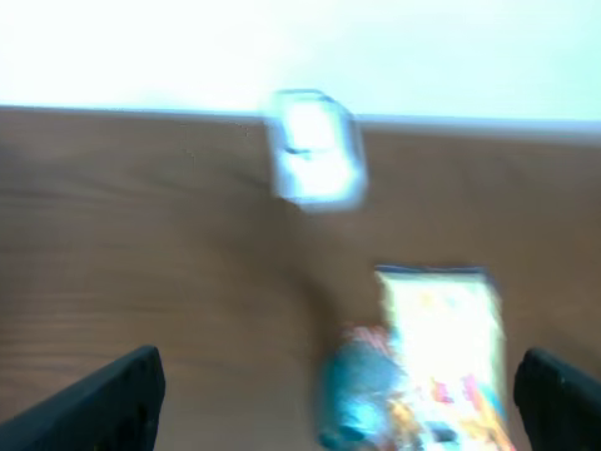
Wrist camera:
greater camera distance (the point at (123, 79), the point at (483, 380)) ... the point at (123, 79)
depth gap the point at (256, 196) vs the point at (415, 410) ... 5.3 inches
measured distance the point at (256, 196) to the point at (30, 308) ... 10.3 inches
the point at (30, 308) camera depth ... 16.5 inches
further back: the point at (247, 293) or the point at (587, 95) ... the point at (587, 95)
